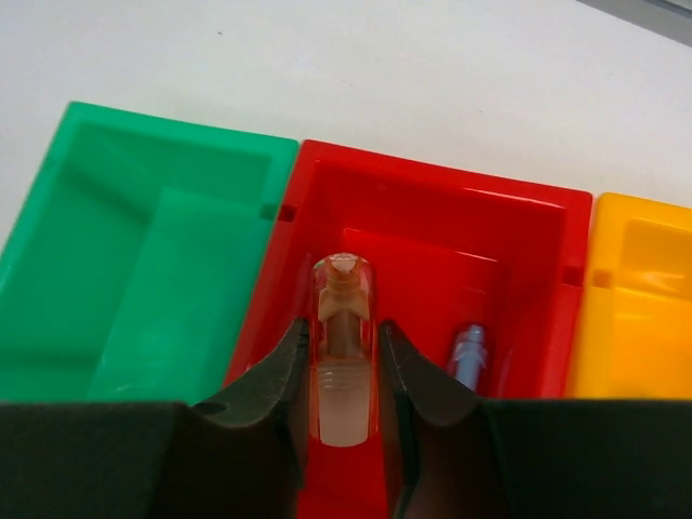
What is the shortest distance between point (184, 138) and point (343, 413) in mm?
138

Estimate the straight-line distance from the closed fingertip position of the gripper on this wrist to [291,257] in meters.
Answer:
0.04

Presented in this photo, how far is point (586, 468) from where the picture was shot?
0.101ft

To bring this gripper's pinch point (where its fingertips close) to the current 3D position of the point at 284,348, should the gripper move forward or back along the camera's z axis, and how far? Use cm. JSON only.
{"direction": "back", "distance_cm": 3.7}

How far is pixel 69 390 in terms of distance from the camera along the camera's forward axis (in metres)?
0.23

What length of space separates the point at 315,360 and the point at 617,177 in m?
0.21

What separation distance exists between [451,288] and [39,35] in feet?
1.20

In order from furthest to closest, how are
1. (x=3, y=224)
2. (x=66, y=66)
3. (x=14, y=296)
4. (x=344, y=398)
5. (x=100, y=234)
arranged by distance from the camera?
(x=66, y=66)
(x=3, y=224)
(x=100, y=234)
(x=14, y=296)
(x=344, y=398)

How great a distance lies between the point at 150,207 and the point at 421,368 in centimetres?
22.5

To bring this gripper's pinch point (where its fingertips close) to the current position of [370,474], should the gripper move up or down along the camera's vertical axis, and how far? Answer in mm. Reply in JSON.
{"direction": "down", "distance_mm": 82}

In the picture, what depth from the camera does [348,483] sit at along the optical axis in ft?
0.69

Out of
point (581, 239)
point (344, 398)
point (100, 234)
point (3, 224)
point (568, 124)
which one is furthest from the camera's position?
point (3, 224)

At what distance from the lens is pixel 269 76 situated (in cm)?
28.8

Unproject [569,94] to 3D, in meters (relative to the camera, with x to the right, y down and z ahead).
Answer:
(0.133, -0.102, 0.256)

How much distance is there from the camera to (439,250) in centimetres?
23.4

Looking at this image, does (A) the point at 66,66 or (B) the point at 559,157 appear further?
(A) the point at 66,66

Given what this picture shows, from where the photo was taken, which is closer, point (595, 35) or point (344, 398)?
point (344, 398)

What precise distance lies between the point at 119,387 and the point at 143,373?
1.6 centimetres

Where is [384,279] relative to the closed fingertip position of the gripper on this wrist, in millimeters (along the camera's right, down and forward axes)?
(20, -14, 87)

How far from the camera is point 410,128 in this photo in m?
0.26

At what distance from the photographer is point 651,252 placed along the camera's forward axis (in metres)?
0.17

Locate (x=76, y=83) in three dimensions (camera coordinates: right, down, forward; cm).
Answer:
(-20.2, -13.1, 30.9)

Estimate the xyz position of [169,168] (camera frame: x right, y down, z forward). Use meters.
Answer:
(-0.099, -0.051, 0.230)

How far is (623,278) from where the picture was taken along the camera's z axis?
20.5cm

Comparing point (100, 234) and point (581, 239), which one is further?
point (100, 234)

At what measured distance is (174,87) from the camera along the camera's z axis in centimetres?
29.7

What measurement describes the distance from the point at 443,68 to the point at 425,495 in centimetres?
26.8
